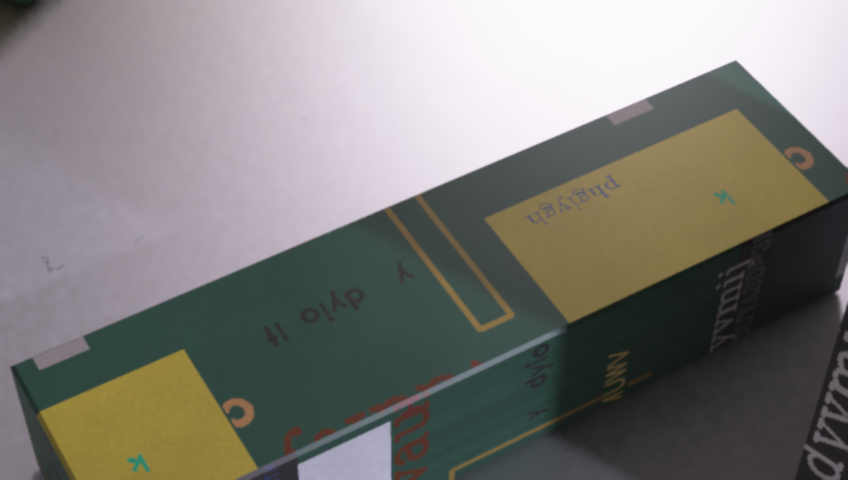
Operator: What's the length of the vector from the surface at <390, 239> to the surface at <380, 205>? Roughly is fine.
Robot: 0.05 m
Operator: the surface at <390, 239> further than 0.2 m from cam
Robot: yes
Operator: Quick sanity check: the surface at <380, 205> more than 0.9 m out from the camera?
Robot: no
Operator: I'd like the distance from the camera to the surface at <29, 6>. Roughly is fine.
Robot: 0.46 m
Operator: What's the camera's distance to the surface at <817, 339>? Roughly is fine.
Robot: 0.38 m
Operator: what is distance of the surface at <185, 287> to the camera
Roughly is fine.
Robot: 0.39 m
